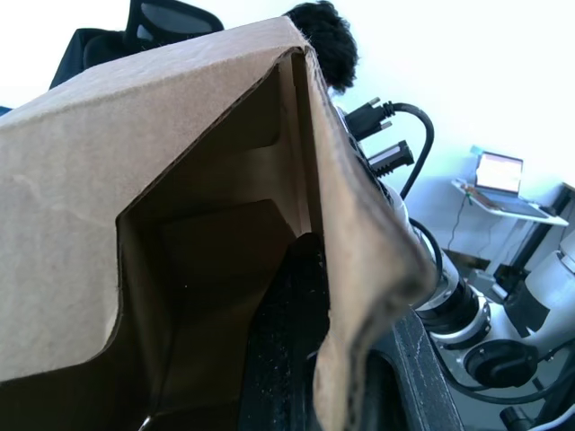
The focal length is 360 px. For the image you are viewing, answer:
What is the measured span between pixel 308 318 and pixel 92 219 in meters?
0.039

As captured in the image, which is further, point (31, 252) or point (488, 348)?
point (488, 348)

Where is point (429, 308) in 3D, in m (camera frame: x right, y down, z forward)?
(0.126, 0.084, 0.314)

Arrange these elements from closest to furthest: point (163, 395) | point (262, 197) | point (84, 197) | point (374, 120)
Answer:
point (84, 197) → point (163, 395) → point (262, 197) → point (374, 120)

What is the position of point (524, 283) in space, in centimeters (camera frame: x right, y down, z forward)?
(22.8, 6.6, 33.8)

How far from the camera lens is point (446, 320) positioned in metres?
0.322

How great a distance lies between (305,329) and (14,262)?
47mm

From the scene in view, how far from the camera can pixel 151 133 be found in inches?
2.12

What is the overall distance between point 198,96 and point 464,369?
40.2cm

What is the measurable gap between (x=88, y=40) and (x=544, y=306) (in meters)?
1.132

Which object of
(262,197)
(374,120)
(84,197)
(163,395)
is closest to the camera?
(84,197)

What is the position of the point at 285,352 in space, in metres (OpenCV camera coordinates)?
(0.000, 0.023, 0.060)

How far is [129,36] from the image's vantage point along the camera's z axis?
0.997 m

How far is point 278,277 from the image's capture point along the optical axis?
7.2cm

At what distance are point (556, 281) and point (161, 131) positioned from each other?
1.223 ft

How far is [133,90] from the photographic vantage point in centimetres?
5.4

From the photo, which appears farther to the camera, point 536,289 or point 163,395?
point 536,289

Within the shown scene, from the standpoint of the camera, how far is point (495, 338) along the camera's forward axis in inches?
13.22

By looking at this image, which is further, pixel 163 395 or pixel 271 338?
pixel 163 395

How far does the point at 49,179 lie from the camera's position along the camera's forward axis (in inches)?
2.14

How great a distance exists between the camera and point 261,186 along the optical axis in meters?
0.155

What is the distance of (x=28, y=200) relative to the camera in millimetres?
54
